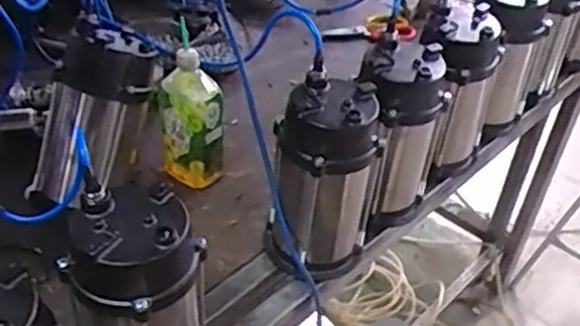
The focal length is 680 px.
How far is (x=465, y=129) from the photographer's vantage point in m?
1.055

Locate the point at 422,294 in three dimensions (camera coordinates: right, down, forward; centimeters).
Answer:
(36.9, 36.7, 186.4)

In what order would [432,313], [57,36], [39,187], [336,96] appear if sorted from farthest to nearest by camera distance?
[432,313] → [57,36] → [39,187] → [336,96]

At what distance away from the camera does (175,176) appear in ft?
3.419

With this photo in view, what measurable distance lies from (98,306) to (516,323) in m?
1.482

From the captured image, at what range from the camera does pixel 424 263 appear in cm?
198.6

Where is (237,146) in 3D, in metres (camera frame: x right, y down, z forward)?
(-0.087, -0.027, 1.120)

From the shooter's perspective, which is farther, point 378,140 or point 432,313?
point 432,313

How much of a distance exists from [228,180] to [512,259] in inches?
40.79

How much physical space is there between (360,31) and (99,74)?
0.713m

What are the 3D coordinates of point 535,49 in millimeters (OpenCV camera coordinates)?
(406, -187, 1110)

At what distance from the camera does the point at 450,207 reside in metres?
1.888

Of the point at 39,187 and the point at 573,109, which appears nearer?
the point at 39,187

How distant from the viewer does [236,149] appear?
3.649 feet

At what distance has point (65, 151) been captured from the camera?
0.926 m

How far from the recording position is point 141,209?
0.669 m

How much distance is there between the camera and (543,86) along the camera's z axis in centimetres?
122.3

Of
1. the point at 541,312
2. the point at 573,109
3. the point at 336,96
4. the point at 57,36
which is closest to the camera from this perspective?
the point at 336,96

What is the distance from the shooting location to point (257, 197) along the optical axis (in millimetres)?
1025

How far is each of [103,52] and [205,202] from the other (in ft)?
0.885

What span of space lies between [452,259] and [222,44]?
0.981 m

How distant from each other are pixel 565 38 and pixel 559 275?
38.76 inches

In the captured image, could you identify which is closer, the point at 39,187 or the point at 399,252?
the point at 39,187
